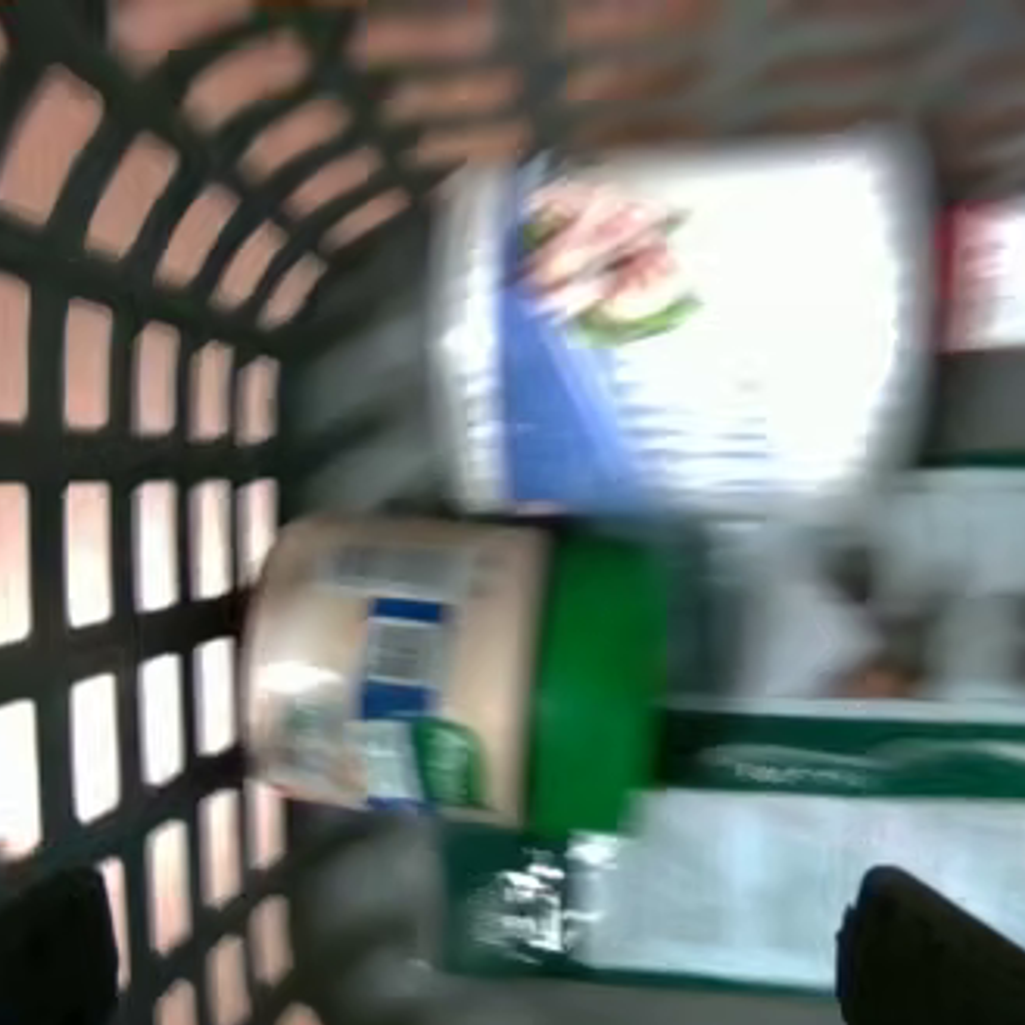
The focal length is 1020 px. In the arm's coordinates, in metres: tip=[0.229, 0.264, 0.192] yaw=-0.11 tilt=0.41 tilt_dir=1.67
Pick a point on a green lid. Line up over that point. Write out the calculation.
Green lid: pixel (602, 649)
Spot straight below the gripper: (515, 706)
Error right in the picture ≈ 0.017 m
Error up in the picture ≈ 0.011 m
Picture right, in the arm's axes = (cos(yaw), sin(yaw)) = (cos(-0.11), sin(-0.11)) = (0.994, -0.110)
Picture up, in the arm's axes = (-sin(yaw), cos(yaw)) = (0.110, 0.994)
Move = error right × picture right + error up × picture up = 0.017 × (0.994, -0.110) + 0.011 × (0.110, 0.994) = (0.018, 0.009) m
New position = tip + move = (0.229, 0.264) + (0.018, 0.009) = (0.247, 0.273) m
Distance to move = √(0.018² + 0.009²) = 0.02012 m
Lined up before moving (within 0.02 m)? 0.02012 ≥ 0.02, so no
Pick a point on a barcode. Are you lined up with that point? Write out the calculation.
Barcode: pixel (375, 571)
Spot straight below the gripper: (515, 706)
Error right in the picture ≈ -0.029 m
Error up in the picture ≈ 0.025 m
Picture right, in the arm's axes = (cos(yaw), sin(yaw)) = (cos(-0.11), sin(-0.11)) = (0.994, -0.110)
Picture up, in the arm's axes = (-sin(yaw), cos(yaw)) = (0.110, 0.994)
Move = error right × picture right + error up × picture up = -0.029 × (0.994, -0.110) + 0.025 × (0.110, 0.994) = (-0.026, 0.028) m
New position = tip + move = (0.229, 0.264) + (-0.026, 0.028) = (0.203, 0.292) m
Distance to move = √((-0.026)² + 0.028²) = 0.038 m
Lined up (within 0.02 m)? 0.038 ≥ 0.02, so no
